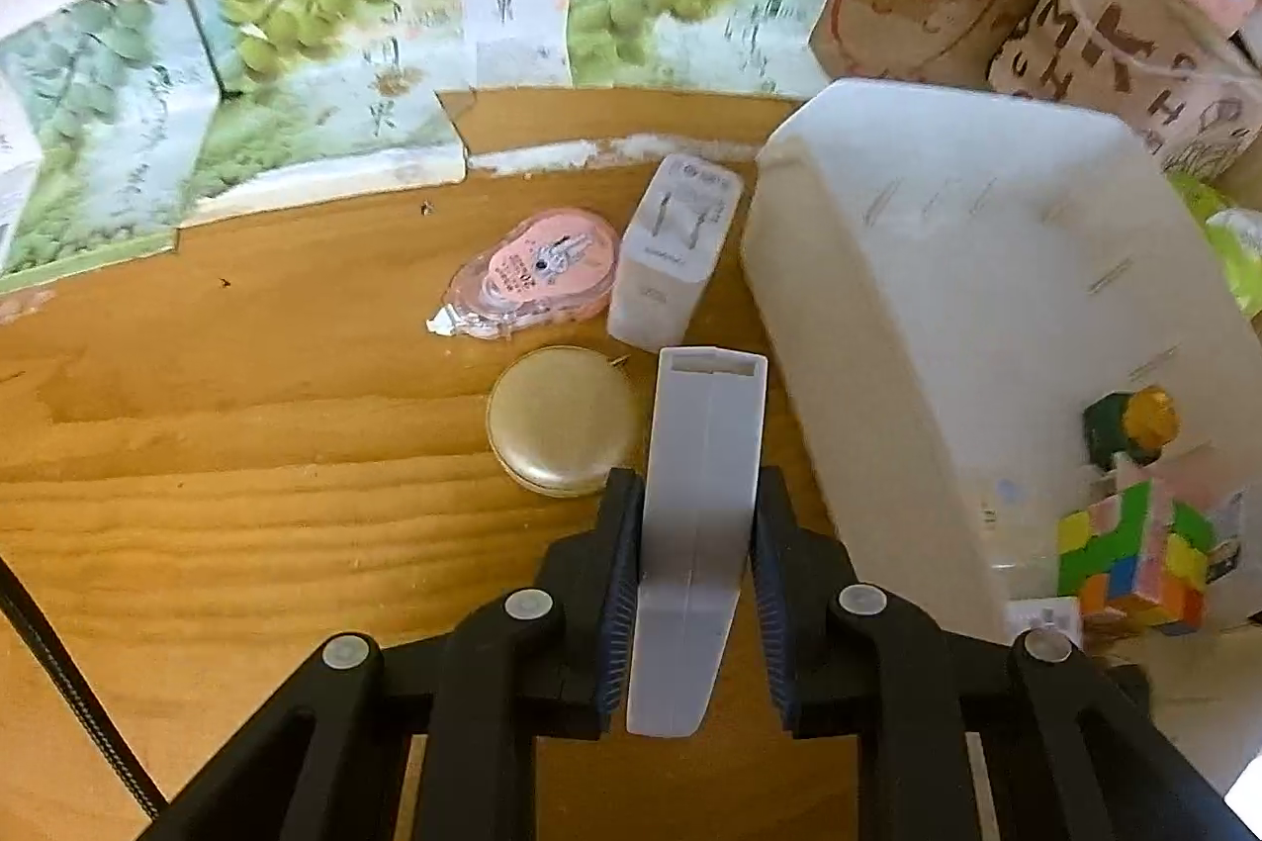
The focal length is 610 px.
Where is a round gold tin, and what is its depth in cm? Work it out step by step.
Location: (561, 434)
Edge pixels: (564, 345), (564, 498)
Size in the image = 498 - 345 = 153 px
Physical size ~ 5.4 cm
Distance = focal length * physical size / size in the image = 610 * 5.4 / 153 = 21.5 cm
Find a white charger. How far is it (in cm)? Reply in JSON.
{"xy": [672, 254], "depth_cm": 19.8}
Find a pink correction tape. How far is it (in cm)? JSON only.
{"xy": [533, 274], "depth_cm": 22.7}
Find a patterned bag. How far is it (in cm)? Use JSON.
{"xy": [1136, 66], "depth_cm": 27.3}
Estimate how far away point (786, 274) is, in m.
0.220
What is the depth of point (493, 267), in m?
0.225
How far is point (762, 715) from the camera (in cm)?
18.3
